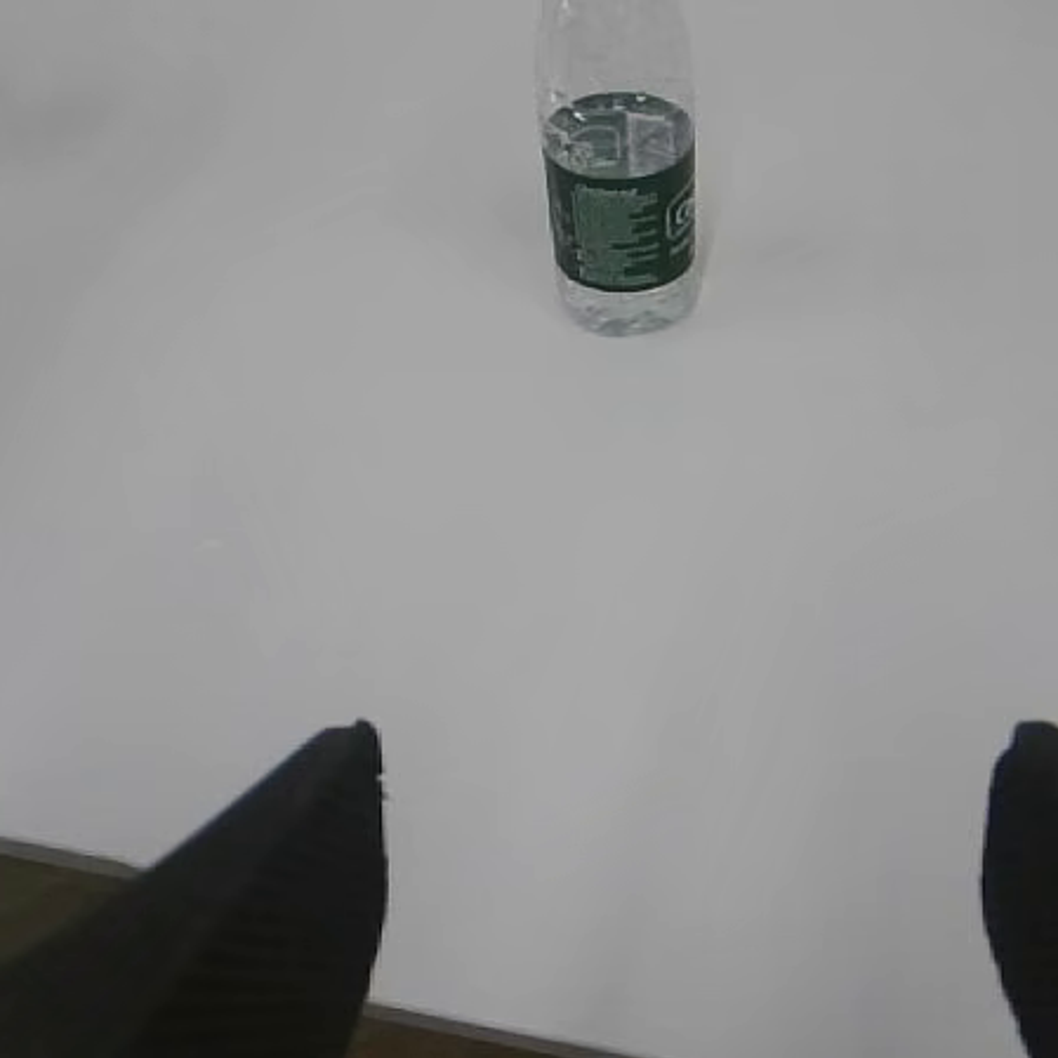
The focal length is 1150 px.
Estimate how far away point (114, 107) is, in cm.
58.8
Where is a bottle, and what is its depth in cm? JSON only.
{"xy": [620, 177], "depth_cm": 42.9}
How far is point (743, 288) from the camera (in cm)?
50.8
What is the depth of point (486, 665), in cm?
38.7
